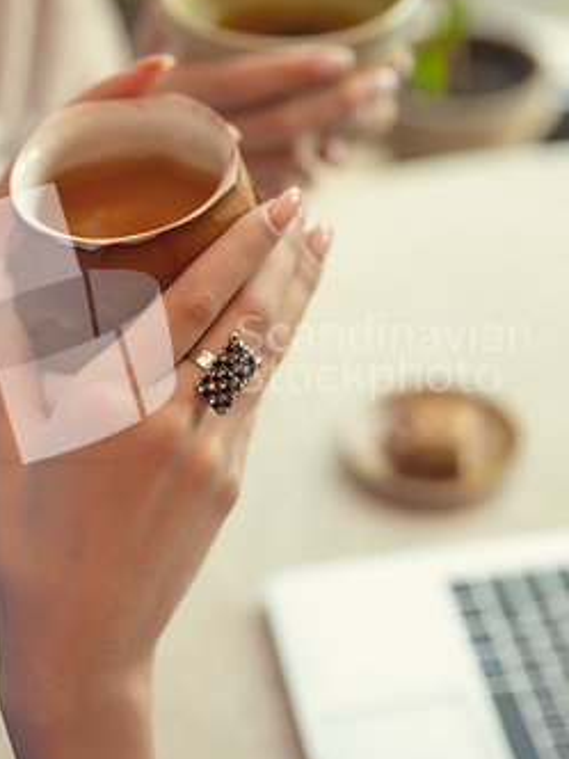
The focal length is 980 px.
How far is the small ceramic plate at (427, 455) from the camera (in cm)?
67.7
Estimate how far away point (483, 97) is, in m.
1.47
